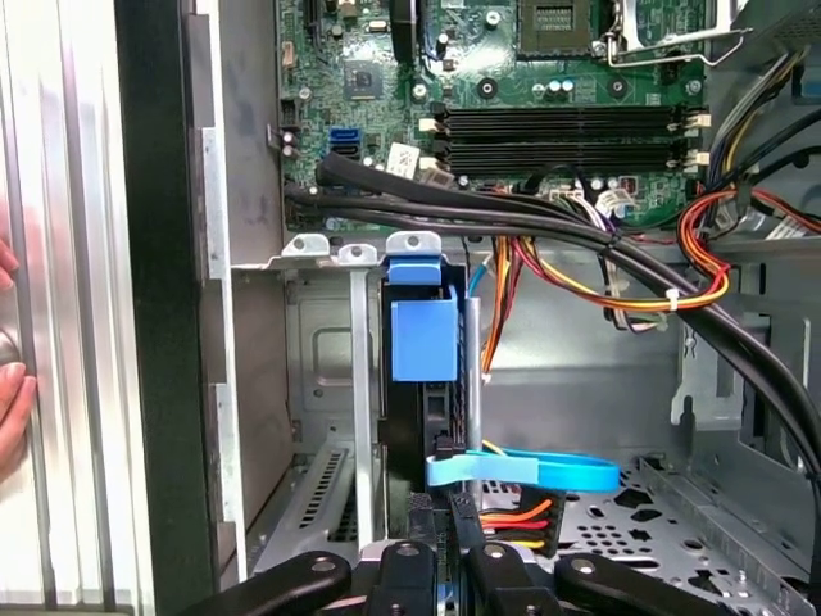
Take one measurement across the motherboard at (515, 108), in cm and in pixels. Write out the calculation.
Physical size ~ 22.9 cm
Endpoints: (280, 101), (687, 114)
Size in pixels = sqrt((687 - 280)**2 + (114 - 101)**2) = 407 px
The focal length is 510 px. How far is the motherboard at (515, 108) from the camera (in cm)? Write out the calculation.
Distance = focal length * physical size / size in pixels = 510 * 22.9 / 407 = 28.7 cm
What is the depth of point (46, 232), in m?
0.321
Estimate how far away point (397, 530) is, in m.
0.173
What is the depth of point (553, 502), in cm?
17.6
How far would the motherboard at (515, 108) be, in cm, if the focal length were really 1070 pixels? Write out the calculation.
Distance = focal length * physical size / size in pixels = 1070 * 22.9 / 407 = 60.2 cm
